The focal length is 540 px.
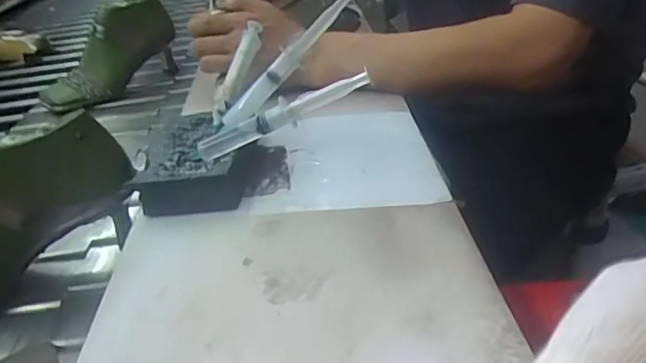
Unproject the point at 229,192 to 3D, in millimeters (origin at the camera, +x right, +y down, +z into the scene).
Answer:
(-72, 8, 417)

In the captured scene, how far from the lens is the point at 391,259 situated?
1.161 ft

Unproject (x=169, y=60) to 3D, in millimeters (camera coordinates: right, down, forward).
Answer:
(-263, -208, 926)

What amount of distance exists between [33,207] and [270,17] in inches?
12.87

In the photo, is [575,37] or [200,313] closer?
[200,313]

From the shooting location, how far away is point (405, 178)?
44.5 centimetres

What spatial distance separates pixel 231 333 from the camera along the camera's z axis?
1.033 feet

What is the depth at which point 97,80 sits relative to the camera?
0.829 m

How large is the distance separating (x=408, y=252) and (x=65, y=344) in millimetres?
262

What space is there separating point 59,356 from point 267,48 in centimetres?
37.1

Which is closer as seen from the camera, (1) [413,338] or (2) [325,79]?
(1) [413,338]

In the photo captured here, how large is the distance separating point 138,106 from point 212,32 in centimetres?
28.5

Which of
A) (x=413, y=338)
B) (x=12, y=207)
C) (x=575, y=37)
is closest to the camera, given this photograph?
(x=413, y=338)

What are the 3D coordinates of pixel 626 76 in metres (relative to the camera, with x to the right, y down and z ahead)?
(0.449, -0.155, 0.796)

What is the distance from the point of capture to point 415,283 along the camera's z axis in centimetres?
32.9

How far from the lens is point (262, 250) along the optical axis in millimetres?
377

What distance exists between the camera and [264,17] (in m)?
0.602

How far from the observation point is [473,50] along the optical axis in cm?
52.5

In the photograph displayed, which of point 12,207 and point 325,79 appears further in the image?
point 325,79

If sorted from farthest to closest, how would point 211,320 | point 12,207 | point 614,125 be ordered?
point 614,125 → point 12,207 → point 211,320

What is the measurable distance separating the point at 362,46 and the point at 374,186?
19.3 cm

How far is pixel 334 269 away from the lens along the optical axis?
34.9 centimetres

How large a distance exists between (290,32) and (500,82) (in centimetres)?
23.8
